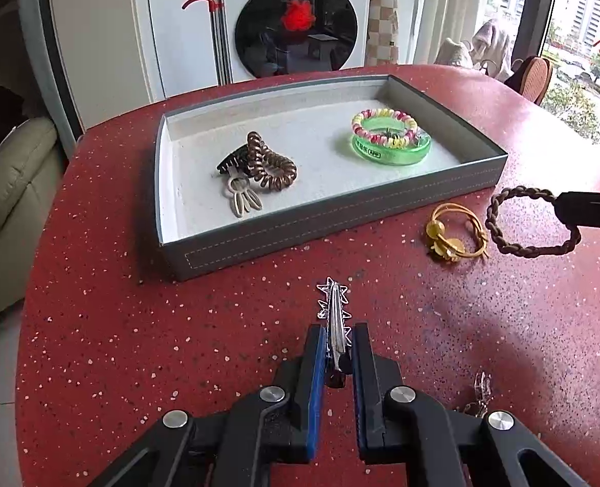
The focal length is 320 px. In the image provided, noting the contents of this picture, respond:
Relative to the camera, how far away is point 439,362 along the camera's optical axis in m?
0.156

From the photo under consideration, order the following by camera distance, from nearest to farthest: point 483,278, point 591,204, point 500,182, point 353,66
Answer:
point 591,204 < point 483,278 < point 500,182 < point 353,66

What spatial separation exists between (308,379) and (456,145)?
0.301 metres

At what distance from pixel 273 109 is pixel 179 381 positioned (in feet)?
1.004

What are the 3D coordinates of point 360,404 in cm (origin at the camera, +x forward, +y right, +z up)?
(7.7, 1.6, -4.4)

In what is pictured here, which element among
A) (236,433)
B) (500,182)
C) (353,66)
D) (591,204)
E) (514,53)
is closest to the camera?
(236,433)

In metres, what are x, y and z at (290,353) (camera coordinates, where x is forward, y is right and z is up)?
(0.168, -0.006, -0.061)

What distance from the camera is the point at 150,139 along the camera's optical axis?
350 mm

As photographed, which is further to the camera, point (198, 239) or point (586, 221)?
point (198, 239)

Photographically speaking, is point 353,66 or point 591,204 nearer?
point 591,204

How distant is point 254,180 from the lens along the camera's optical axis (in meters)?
0.250

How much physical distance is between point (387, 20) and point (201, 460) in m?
1.548

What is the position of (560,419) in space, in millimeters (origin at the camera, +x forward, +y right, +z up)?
(117, 151, -106)

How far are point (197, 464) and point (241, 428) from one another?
0.017m

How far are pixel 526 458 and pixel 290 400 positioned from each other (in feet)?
0.208

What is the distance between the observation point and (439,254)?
20.1cm

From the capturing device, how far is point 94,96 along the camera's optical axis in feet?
2.465

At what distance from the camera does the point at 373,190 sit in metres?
0.203

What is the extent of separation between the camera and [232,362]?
0.166 m

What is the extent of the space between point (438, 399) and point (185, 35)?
1.310 metres

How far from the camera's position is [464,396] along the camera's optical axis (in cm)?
14.0

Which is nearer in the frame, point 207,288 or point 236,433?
point 236,433

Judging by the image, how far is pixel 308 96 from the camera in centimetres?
35.3
